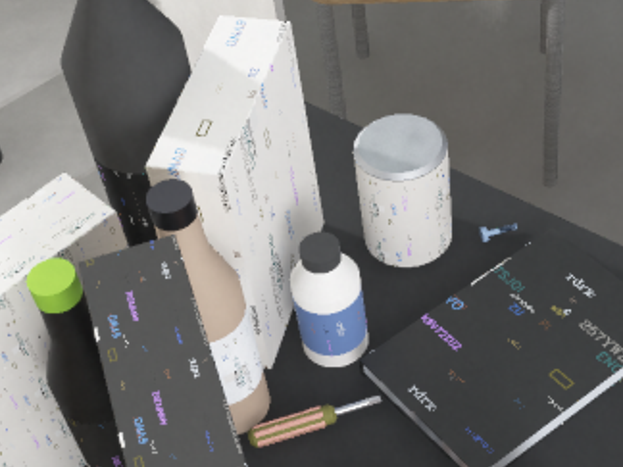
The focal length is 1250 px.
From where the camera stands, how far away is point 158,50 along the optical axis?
87.5cm

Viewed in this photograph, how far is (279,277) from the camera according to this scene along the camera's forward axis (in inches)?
38.51

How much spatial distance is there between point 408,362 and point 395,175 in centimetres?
14.3

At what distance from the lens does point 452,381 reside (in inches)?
36.79

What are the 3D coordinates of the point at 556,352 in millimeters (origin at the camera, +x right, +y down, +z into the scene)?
(186, 90, 941)

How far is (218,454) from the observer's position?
62.1 cm

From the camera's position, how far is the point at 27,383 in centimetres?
85.5

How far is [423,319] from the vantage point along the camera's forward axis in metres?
0.978

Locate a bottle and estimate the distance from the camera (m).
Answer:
(329, 302), 0.922 m

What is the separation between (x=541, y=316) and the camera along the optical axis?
3.170 ft

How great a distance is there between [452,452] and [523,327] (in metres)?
0.122

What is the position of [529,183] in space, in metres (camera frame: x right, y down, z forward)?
(0.411, -0.093, 2.355)

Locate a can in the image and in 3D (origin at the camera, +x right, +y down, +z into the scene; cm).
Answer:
(404, 189), at (7.2, -3.4, 96.7)

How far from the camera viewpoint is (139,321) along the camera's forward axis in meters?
0.686
